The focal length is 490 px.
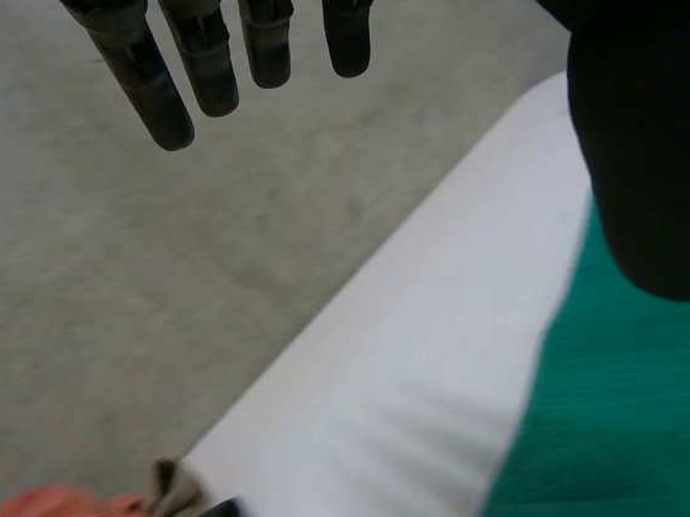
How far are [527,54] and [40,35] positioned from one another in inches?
30.99

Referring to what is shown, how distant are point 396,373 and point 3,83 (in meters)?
0.537

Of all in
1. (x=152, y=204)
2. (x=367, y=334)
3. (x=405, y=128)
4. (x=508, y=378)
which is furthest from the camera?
(x=405, y=128)

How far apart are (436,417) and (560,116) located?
0.484 metres

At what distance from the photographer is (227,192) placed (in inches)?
25.53

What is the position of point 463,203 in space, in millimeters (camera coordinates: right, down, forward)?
(155, -72, 627)

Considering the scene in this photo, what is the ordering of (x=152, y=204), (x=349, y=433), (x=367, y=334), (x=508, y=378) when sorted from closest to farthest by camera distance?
(x=508, y=378)
(x=349, y=433)
(x=367, y=334)
(x=152, y=204)

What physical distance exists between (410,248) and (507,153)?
198 millimetres

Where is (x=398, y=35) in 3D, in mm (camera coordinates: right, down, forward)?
(87, -365, 776)

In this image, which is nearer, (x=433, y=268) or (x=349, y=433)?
(x=349, y=433)

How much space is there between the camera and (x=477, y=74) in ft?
2.767

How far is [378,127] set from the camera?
0.752 meters

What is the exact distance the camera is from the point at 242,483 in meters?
0.444

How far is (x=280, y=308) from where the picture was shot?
2.203 feet

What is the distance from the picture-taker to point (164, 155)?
0.617 m

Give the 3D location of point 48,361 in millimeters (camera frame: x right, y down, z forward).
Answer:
(-334, 116, 554)

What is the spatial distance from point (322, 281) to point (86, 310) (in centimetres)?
29.8

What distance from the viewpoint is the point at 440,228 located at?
2.031 ft

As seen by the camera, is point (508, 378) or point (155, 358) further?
point (155, 358)

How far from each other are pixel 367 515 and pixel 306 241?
1.437 feet

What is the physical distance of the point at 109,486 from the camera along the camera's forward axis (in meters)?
0.574

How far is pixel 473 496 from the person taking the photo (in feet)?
0.843

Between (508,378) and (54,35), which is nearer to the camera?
(508,378)
